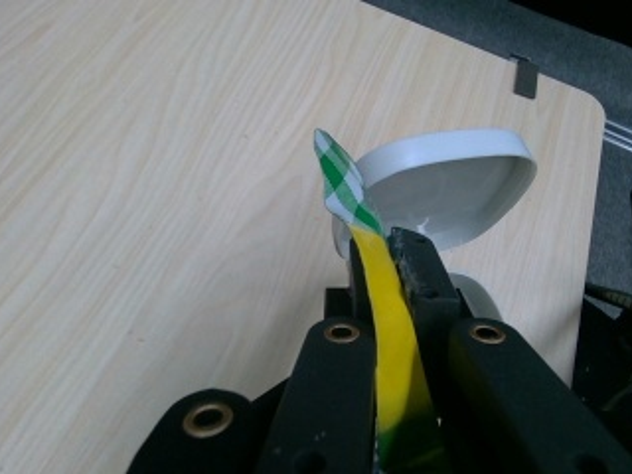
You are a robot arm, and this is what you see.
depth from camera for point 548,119 It's about 384 mm away.
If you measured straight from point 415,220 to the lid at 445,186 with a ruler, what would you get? Somewhere around 23 mm.
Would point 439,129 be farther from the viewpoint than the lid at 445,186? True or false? True
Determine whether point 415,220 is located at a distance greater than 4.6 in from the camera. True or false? True
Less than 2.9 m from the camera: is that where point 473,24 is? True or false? True
